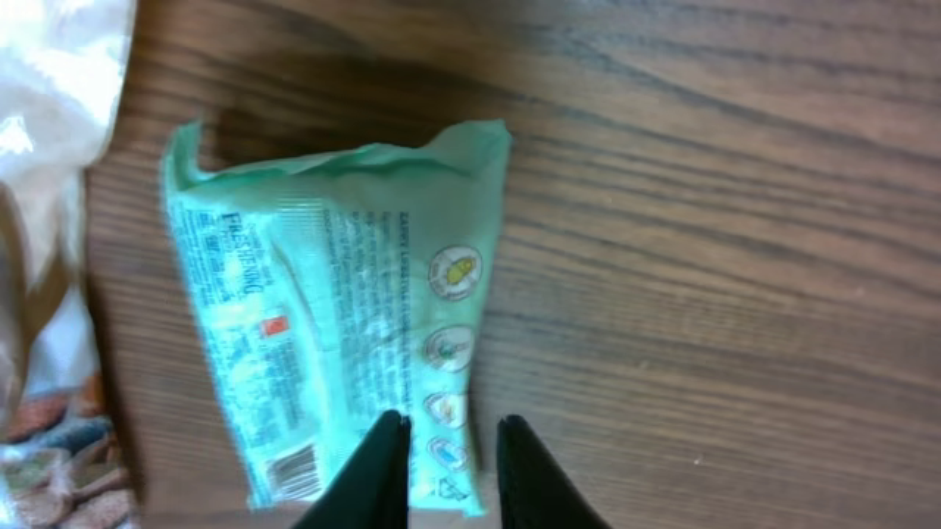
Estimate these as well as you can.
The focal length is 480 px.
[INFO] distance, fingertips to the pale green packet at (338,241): 47 millimetres.
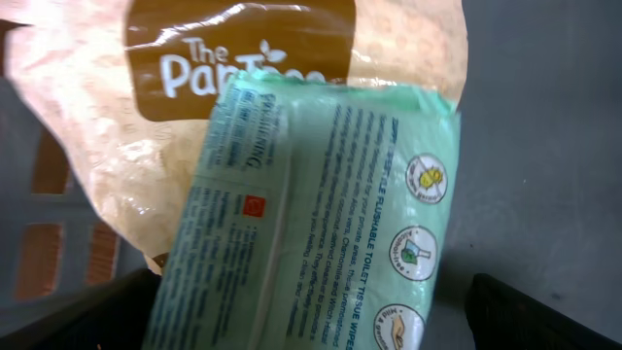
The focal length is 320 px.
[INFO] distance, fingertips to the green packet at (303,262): 22 millimetres.
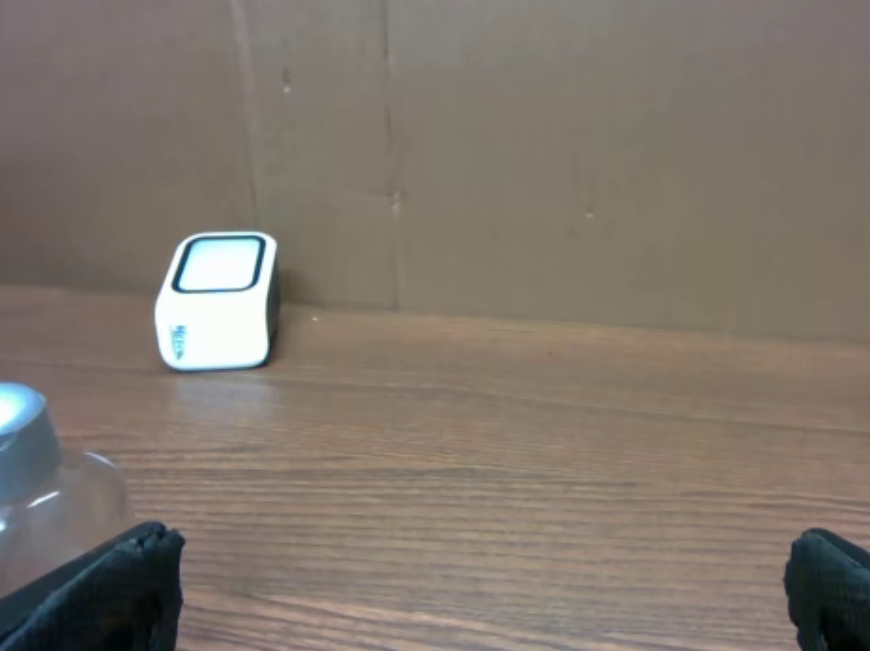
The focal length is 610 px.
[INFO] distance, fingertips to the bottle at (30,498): 162 millimetres.
